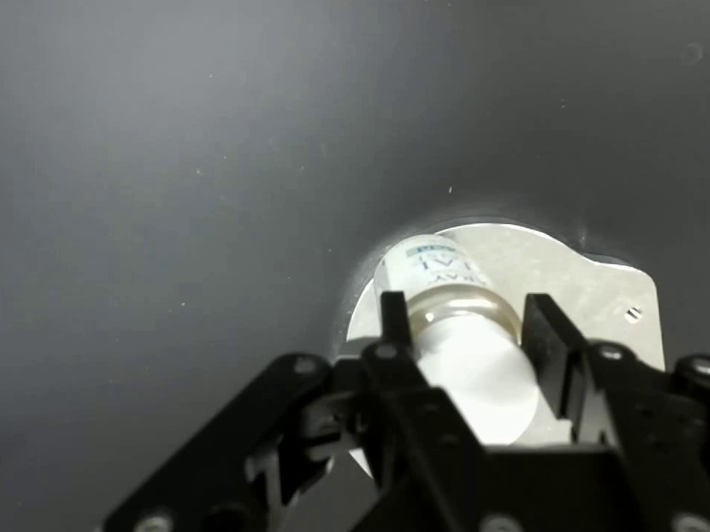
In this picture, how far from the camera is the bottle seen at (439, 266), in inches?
about 8.0 in
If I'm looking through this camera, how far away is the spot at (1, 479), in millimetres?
about 348 mm
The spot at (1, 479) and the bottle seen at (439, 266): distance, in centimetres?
about 32.2 cm
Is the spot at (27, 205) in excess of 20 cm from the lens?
yes
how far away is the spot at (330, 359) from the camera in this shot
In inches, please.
about 12.3 in
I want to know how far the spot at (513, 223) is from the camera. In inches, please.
about 11.2 in
